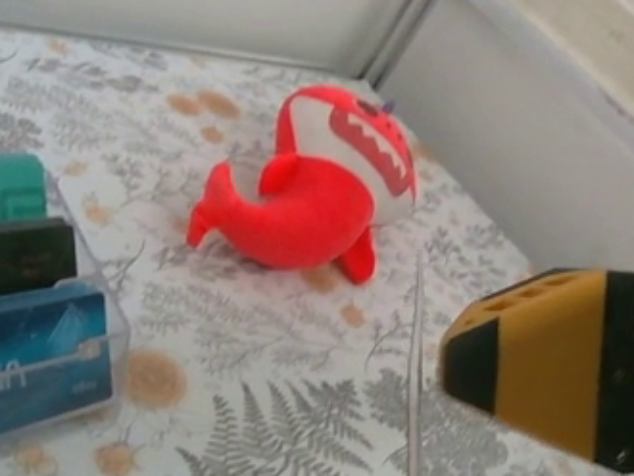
Point 120,118 is how far from the camera?
(a) 362 mm
(b) 594 mm
(c) 976 mm
(d) 220 mm
-> b
How far back from the lens is point 317,256?
(a) 839 mm
(b) 535 mm
-> b
is point 450,240 behind point 385,217 depth-wise
(a) Yes
(b) No
-> a
How far into the scene is point 110,85, counting from the camera?
(a) 1964 mm
(b) 622 mm
(c) 1105 mm
(d) 350 mm
-> b
How far is it from point 385,217 over to point 317,256?
(a) 21 mm
(b) 42 mm
(c) 11 mm
(d) 84 mm
-> d
Find the depth of point 421,91.
(a) 964 mm
(b) 1534 mm
(c) 2439 mm
(d) 606 mm
-> a
Tell me the distance from the viewpoint to point 162,231.
(a) 313 mm
(b) 519 mm
(c) 860 mm
-> b
